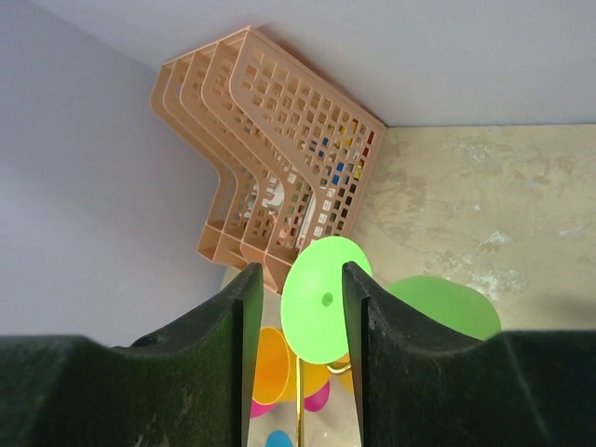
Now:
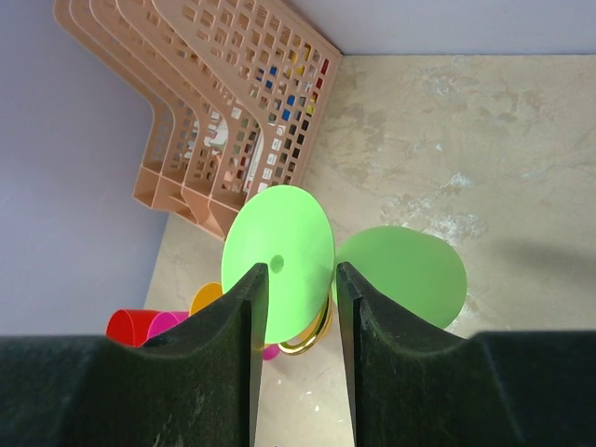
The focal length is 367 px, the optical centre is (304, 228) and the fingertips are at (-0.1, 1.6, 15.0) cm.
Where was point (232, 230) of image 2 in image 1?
[287, 280]
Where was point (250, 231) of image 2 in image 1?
[304, 273]
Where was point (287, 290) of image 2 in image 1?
[333, 319]
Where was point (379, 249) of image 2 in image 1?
[414, 293]
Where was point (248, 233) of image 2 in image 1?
[302, 274]
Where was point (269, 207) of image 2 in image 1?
[320, 254]
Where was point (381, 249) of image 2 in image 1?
[416, 293]
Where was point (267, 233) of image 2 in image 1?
[318, 274]
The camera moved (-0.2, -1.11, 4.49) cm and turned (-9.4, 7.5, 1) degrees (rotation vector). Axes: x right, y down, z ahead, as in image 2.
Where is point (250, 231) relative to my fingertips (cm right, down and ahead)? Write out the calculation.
Same point in image 1: (304, 273)
Lens distortion: small
With the camera's turn undone = (304, 273) rotated by (9.4, -7.5, -1) degrees = (256, 213)
Disparity in y = 213 - 231 = -18 px
Pixels from centre = 213 - 228 = -15 px
Depth = (focal length · move down - pixels from centre · move ahead) / disparity = (367 · (-1.11) - (-15) · 4.49) / (-18) = (-407.37 - (-67.35)) / (-18) = -340.02 / (-18) = 18.9 cm
Right of the camera = (x - centre x) · depth / focal length = (250 - 304) · 18.9 / 367 = -2.8 cm
Down from the camera = (y - centre y) · depth / focal length = (231 - 228) · 18.9 / 367 = 0.2 cm
Offset = (right, down, depth) - fingertips = (-2.8, 0.2, 18.9) - (-0.1, 1.6, 15.0) = (-2.7, -1.4, 3.9) cm
Between the fingers? no
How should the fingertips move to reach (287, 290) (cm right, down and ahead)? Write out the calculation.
Same point in image 1: (333, 319)
Lens distortion: small
With the camera's turn undone = (333, 319) rotated by (9.4, -7.5, -1) degrees = (286, 257)
Disparity in y = 257 - 290 = -33 px
Pixels from centre = 257 - 228 = 29 px
Depth = (focal length · move down - pixels from centre · move ahead) / disparity = (367 · (-1.11) - 29 · 4.49) / (-33) = (-407.37 - 130.21) / (-33) = -537.58 / (-33) = 16.3 cm
Right of the camera = (x - centre x) · depth / focal length = (287 - 304) · 16.3 / 367 = -0.8 cm
Down from the camera = (y - centre y) · depth / focal length = (290 - 228) · 16.3 / 367 = 2.8 cm
Offset = (right, down, depth) - fingertips = (-0.8, 2.8, 16.3) - (-0.1, 1.6, 15.0) = (-0.7, 1.2, 1.3) cm
Between the fingers? maybe
